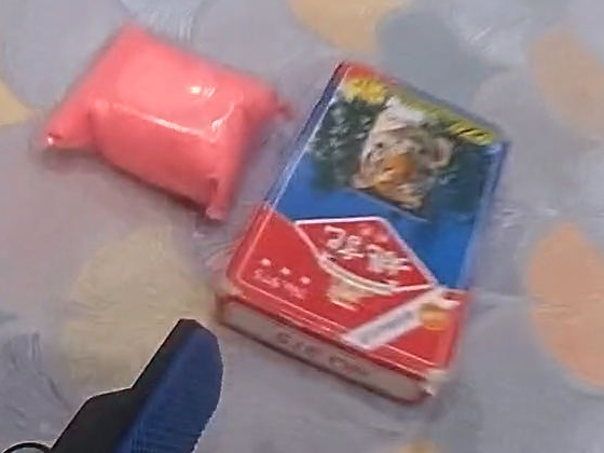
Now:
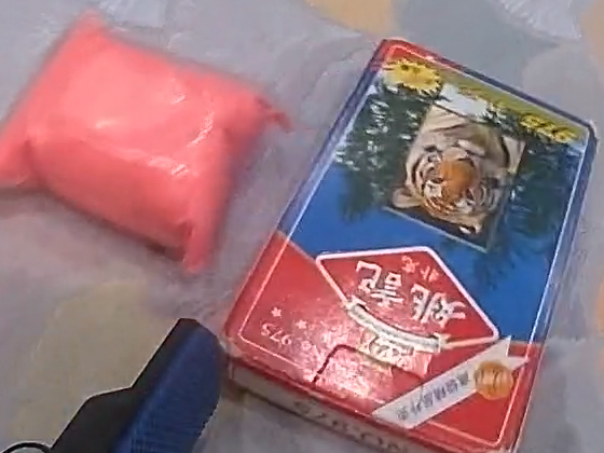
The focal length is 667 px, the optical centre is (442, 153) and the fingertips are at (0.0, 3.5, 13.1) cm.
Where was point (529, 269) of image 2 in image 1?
[457, 236]
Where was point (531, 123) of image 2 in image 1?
[458, 128]
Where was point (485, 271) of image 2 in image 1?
[424, 236]
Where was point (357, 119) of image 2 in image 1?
[323, 121]
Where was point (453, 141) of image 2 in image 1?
[397, 140]
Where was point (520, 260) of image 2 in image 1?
[450, 229]
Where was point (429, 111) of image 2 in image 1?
[378, 117]
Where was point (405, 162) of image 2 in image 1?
[360, 154]
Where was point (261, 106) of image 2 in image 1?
[271, 99]
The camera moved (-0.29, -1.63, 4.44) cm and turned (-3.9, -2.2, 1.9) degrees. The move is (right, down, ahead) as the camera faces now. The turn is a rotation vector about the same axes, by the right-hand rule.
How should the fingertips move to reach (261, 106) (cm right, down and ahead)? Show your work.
Match in image 1: (271, 99)
Lens distortion: small
Without the rotation = (271, 99) rotated by (3.9, 2.2, -1.9) degrees = (294, 59)
Disparity in y = 59 - 106 = -47 px
Pixels from centre = 59 - 153 = -94 px
Depth = (focal length * move down - pixels from centre * move ahead) / disparity = (667 * (-1.63) - (-94) * 4.44) / (-47) = (-1087.21 - (-417.36)) / (-47) = -669.85 / (-47) = 14.3 cm
Right of the camera ≈ -4.0 cm
Down from the camera ≈ -1.1 cm
From the fingertips = (right, down, depth) - fingertips = (-4.0, -1.1, 14.3) - (0.0, 3.5, 13.1) = (-4.0, -4.6, 1.2) cm
If I closed now, would that point be between the fingertips? no
